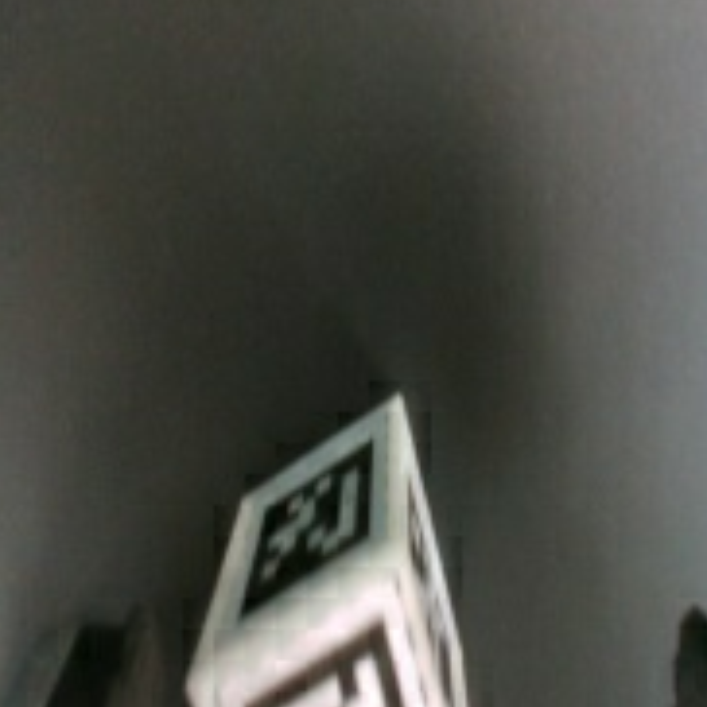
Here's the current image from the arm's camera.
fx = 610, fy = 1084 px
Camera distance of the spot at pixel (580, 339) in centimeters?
10

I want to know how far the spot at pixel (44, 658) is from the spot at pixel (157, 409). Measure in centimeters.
3

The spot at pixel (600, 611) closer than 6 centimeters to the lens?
No.

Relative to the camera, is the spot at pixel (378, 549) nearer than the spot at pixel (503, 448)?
Yes.

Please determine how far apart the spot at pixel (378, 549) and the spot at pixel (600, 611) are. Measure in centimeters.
5

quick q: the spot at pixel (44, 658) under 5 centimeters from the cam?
No.

